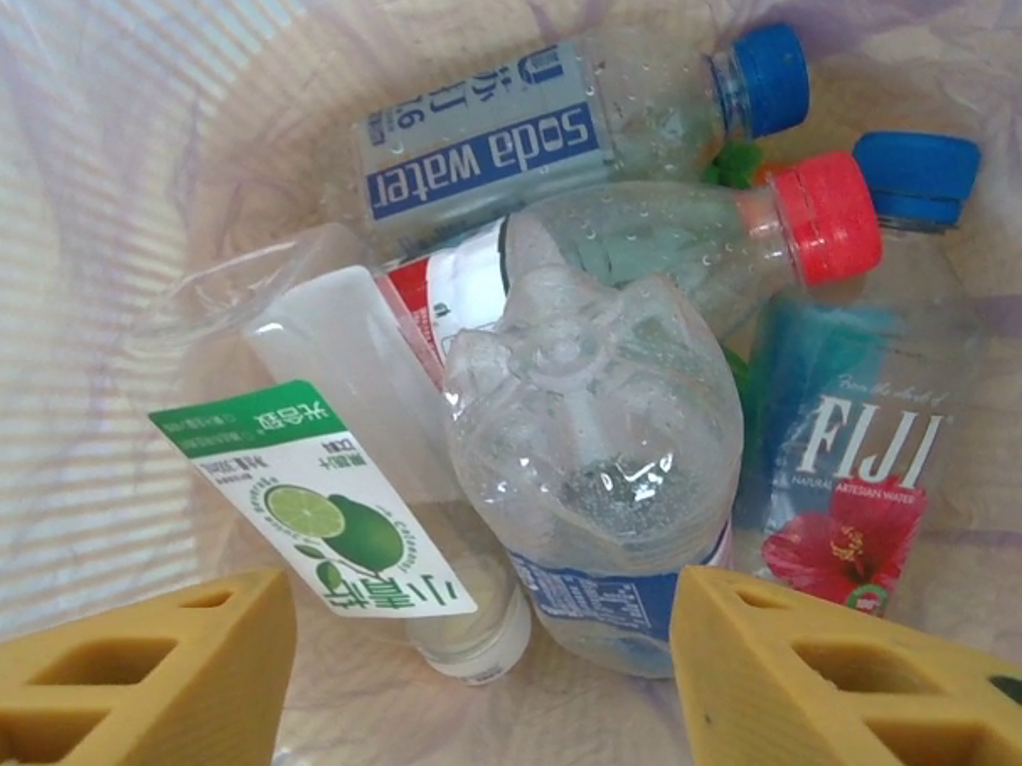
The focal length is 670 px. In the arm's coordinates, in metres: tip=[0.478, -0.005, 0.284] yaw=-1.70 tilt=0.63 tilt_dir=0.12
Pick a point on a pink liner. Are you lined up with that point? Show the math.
Pink liner: at (79, 211)
Spot straight below the gripper: (527, 546)
Error right in the picture: about -0.100 m
Error up in the picture: about 0.075 m
Picture right, in the arm's axes = (cos(yaw), sin(yaw)) = (cos(-1.70), sin(-1.70)) = (-0.129, -0.992)
Picture up, in the arm's axes = (-sin(yaw), cos(yaw)) = (0.992, -0.129)
Move = error right * picture right + error up * picture up = -0.100 * (-0.129, -0.992) + 0.075 * (0.992, -0.129) = (0.087, 0.090) m
Target = tip + move = (0.478, -0.005) + (0.087, 0.090) = (0.565, 0.085) m
Distance to move = sqrt(0.087^2 + 0.090^2) = 0.125 m
Lined up (within 0.02 m)? 0.125 >= 0.02, so no
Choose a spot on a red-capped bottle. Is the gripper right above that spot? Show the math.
Red-capped bottle: at (702, 236)
Spot straight below the gripper: (527, 546)
Error right in the picture: about 0.044 m
Error up in the picture: about 0.076 m
Picture right, in the arm's axes = (cos(yaw), sin(yaw)) = (cos(-1.70), sin(-1.70)) = (-0.129, -0.992)
Picture up, in the arm's axes = (-sin(yaw), cos(yaw)) = (0.992, -0.129)
Move = error right * picture right + error up * picture up = 0.044 * (-0.129, -0.992) + 0.076 * (0.992, -0.129) = (0.070, -0.053) m
Target = tip + move = (0.478, -0.005) + (0.070, -0.053) = (0.548, -0.058) m
Distance to move = sqrt(0.070^2 + (-0.053)^2) = 0.088 m
Lined up (within 0.02 m)? 0.088 >= 0.02, so no
